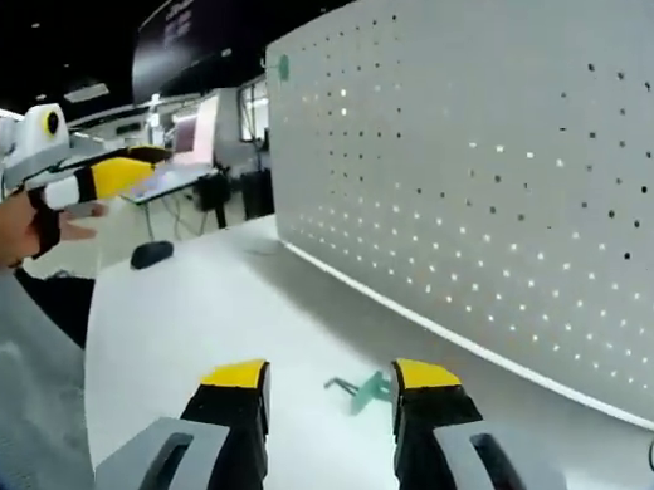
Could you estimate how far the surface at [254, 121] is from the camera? 173.2 in.
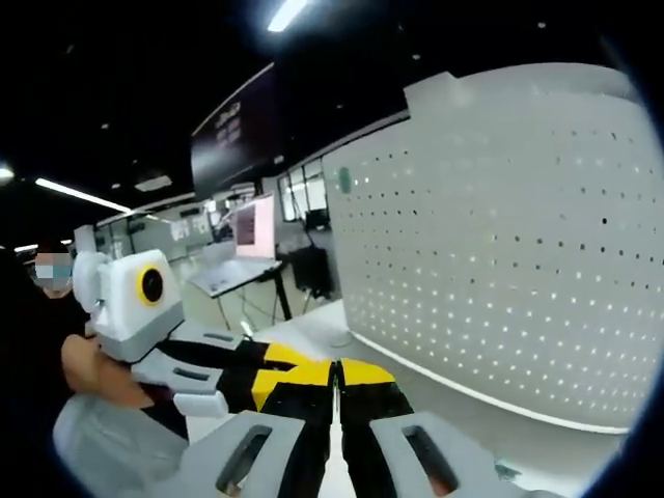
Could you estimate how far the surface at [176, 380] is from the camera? 3.4 in.
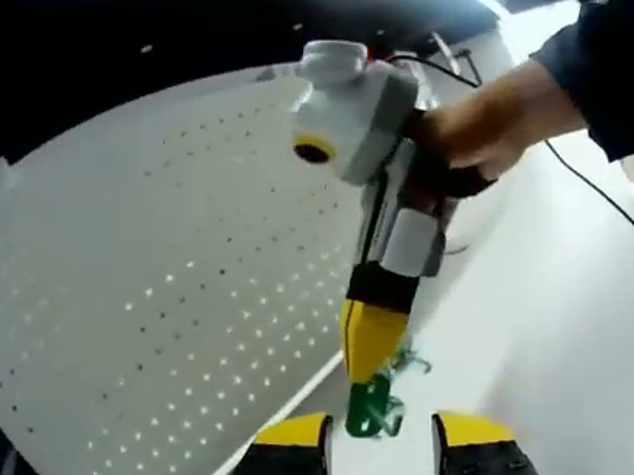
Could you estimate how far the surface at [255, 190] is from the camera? 13.8 in.
